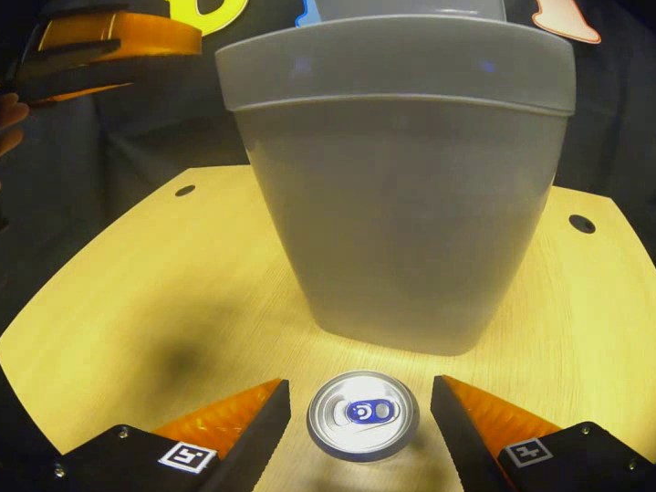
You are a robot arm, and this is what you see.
* **Euclidean the bin at column 404, row 200–the point at column 504, row 327 (cm):** 23.2
* **measured depth of the point at column 348, row 137 (cm):** 14.0
* **depth of the bin at column 404, row 200 (cm):** 15.4
* **camera range to the point at column 147, row 281 (cm):** 43.1
* **far object the point at column 329, row 151 vs the point at column 161, row 399:** point at column 161, row 399
* **d(the point at column 329, row 151, the point at column 147, row 281) (cm):** 43.6
